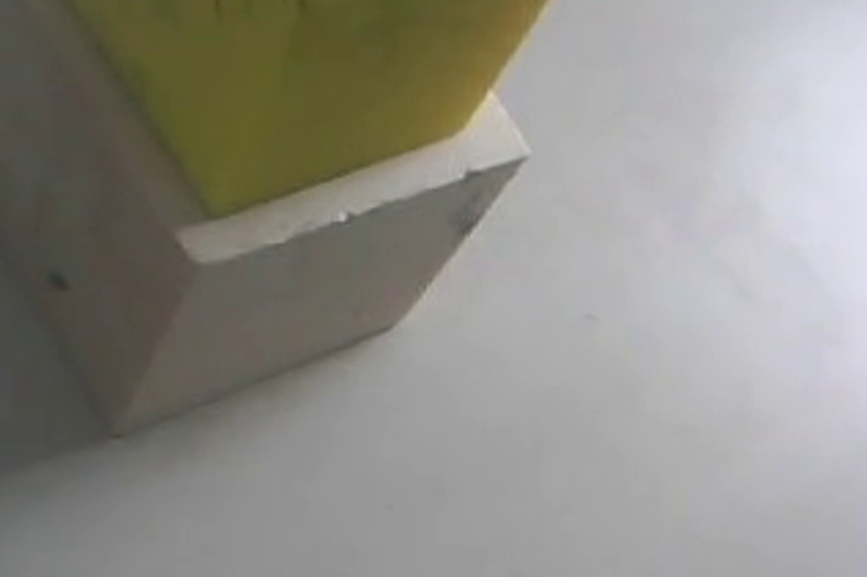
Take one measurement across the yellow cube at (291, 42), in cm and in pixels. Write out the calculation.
True size ~ 7.6 cm
Endpoints: (71, 2), (494, 79)
Apparent size = sqrt((494 - 71)**2 + (79 - 2)**2) = 430 px
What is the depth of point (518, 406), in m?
0.356
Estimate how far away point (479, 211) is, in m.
0.301
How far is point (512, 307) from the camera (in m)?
0.368
